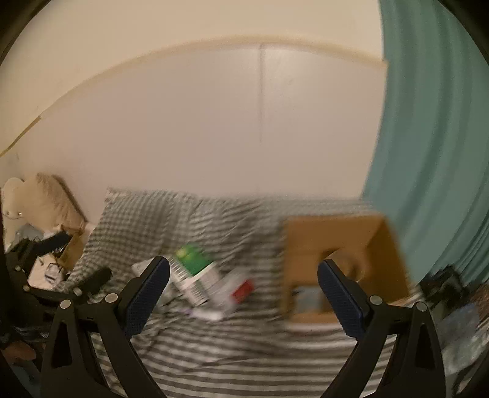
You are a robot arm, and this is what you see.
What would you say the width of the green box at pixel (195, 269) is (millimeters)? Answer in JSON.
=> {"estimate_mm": 49}
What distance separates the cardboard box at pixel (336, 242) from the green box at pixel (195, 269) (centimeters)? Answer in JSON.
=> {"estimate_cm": 27.6}
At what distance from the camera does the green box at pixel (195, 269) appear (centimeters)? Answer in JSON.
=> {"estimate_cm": 31.5}
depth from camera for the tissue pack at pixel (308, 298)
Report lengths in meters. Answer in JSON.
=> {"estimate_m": 0.298}
